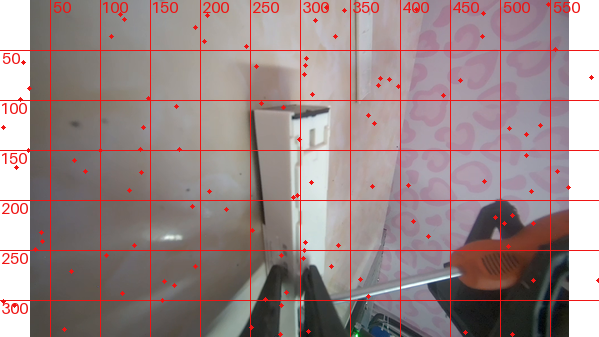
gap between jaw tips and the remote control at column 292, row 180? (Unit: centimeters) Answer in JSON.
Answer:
{"answer_cm": 5.2}
